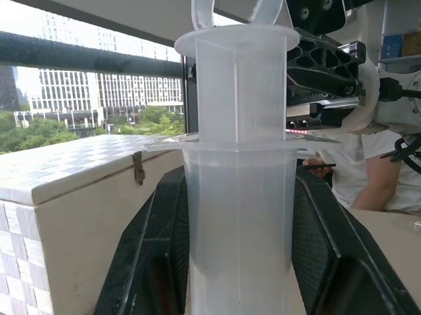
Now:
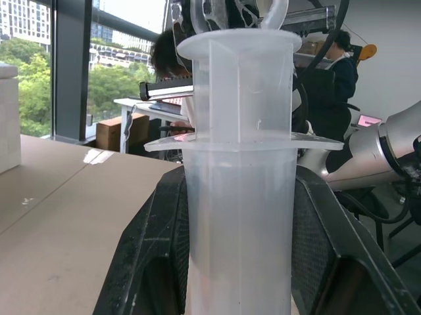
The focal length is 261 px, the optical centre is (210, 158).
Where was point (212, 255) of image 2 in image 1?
moved
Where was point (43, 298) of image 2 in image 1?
out of view
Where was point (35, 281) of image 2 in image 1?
out of view
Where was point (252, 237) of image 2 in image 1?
moved
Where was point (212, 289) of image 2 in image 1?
moved
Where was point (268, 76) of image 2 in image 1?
moved
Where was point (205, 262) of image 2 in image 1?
moved
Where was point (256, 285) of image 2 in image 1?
moved
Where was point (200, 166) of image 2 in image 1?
moved
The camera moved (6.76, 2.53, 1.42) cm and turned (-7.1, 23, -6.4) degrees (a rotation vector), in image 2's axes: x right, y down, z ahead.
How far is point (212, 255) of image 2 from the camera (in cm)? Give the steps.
Same point in image 1: it moved, so can't triangulate
Depth by eye ≈ 7.9 cm
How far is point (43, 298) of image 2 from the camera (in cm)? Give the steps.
Same point in image 1: out of view, so can't triangulate
Depth by eye ≈ 26.0 cm
